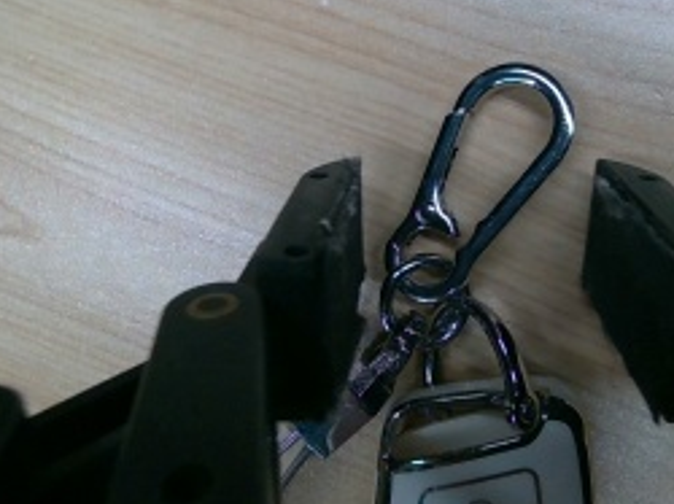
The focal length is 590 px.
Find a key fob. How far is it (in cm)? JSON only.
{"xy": [462, 462], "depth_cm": 9.2}
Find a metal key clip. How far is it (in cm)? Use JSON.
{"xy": [430, 219], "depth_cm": 10.7}
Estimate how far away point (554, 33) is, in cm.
10.7
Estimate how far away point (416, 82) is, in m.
0.109
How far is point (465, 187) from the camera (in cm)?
10.9
